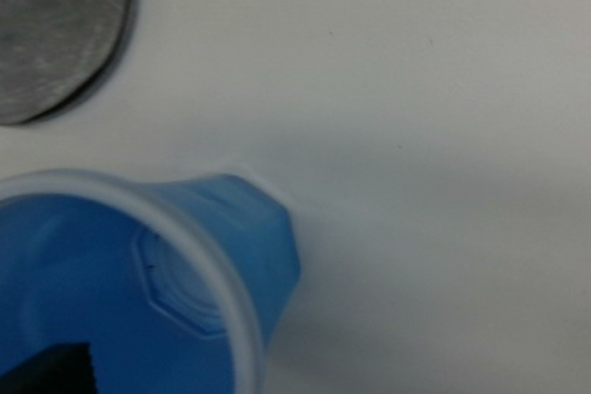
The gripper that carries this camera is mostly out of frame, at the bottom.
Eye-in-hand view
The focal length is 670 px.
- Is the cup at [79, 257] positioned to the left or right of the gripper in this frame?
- Left.
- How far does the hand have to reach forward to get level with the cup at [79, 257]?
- Approx. 5.9 cm.
